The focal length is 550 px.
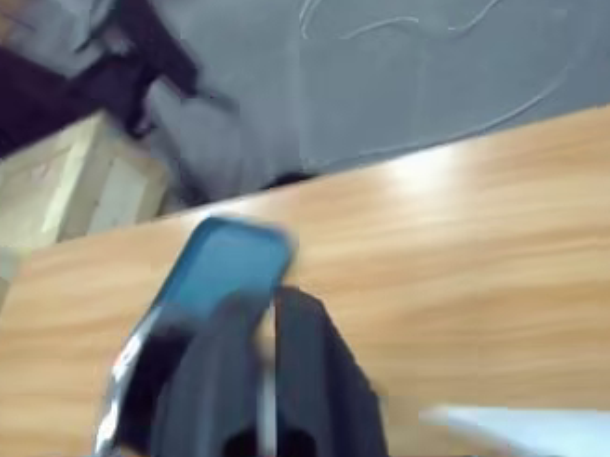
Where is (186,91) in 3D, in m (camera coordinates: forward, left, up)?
(1.906, 0.392, 0.444)

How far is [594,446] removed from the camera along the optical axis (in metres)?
0.180

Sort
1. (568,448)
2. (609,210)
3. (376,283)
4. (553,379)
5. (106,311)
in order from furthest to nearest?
1. (106,311)
2. (376,283)
3. (609,210)
4. (553,379)
5. (568,448)

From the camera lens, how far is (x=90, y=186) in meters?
1.403

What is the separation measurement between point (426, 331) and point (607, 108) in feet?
0.777

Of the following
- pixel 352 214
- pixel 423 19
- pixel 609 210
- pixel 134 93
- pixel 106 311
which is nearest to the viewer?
pixel 609 210

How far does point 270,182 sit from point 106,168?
621mm

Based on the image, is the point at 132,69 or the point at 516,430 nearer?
the point at 516,430

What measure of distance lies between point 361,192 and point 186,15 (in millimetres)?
2663

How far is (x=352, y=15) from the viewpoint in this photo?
218.0 centimetres

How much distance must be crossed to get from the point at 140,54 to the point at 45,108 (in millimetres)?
332

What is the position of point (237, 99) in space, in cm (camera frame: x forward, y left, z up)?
(232.4, 27.5, 50.7)

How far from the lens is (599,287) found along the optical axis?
0.426 metres

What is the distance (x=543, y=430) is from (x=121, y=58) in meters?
1.825

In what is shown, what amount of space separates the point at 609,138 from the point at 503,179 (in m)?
0.083

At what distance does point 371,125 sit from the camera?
181.0 cm

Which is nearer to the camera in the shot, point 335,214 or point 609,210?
point 609,210

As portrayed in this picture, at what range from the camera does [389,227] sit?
55.8cm

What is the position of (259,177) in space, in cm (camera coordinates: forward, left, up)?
(198.5, 16.1, 17.4)

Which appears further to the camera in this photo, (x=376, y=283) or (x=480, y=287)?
(x=376, y=283)

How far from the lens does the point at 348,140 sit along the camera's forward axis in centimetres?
182.8

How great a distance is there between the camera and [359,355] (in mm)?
495

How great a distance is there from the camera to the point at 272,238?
633 mm
